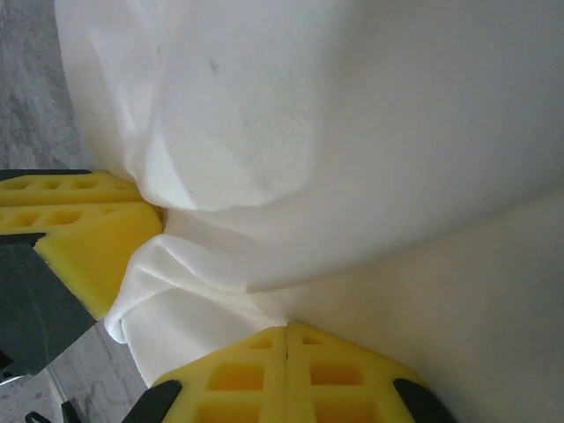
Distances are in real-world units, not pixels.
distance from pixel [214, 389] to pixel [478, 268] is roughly 55mm
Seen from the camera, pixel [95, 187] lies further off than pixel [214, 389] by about 69mm.
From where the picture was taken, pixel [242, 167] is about 90mm away.
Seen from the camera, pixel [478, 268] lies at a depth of 63mm.
